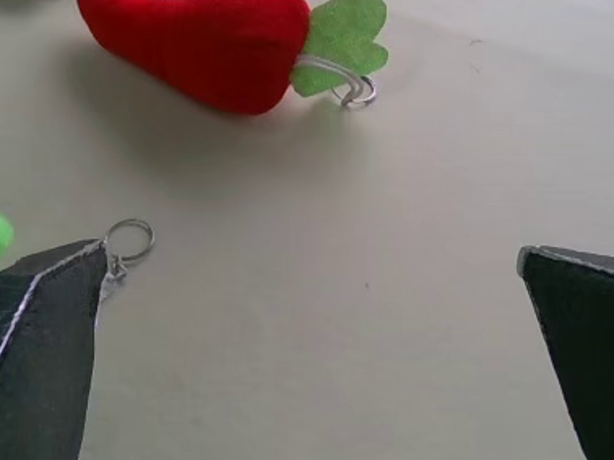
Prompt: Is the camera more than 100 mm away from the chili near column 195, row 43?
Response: yes

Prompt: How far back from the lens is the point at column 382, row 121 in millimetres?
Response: 237 mm

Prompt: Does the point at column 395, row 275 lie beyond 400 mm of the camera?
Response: no

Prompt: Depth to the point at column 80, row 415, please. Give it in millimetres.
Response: 87 mm

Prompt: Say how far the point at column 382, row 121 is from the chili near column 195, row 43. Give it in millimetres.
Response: 73 mm

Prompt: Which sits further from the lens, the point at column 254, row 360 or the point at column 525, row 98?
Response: the point at column 525, row 98

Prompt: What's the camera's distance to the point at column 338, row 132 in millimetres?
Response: 233 mm

